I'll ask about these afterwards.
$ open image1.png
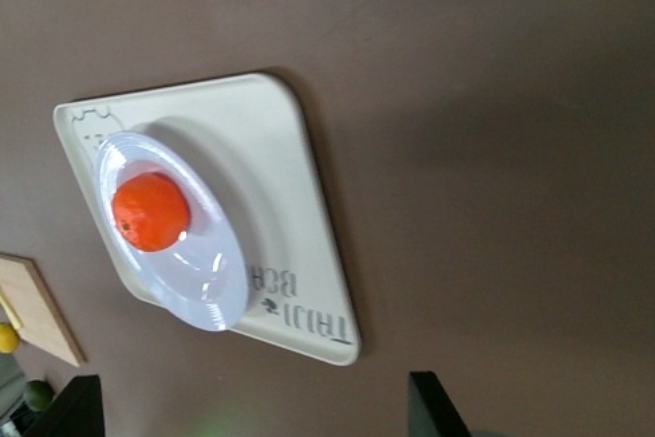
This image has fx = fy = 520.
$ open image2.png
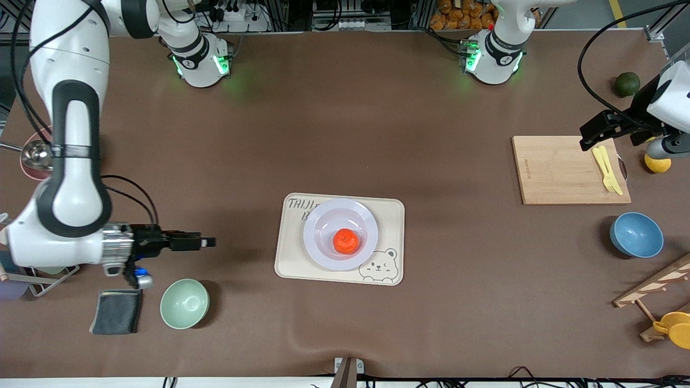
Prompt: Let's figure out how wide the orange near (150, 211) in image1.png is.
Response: ~7.0 centimeters

